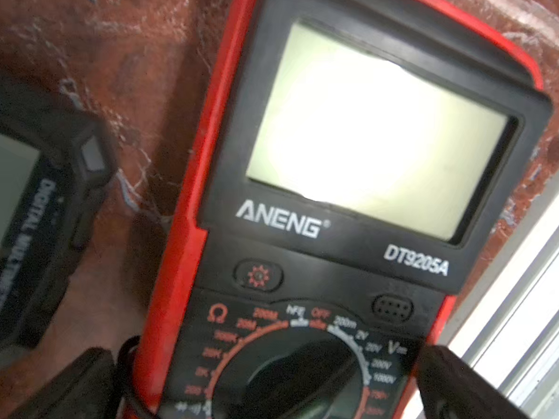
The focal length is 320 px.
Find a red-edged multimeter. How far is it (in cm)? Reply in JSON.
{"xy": [376, 115], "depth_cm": 7.3}
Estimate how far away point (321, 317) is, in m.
0.081
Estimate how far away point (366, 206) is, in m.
0.077
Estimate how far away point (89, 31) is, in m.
0.091
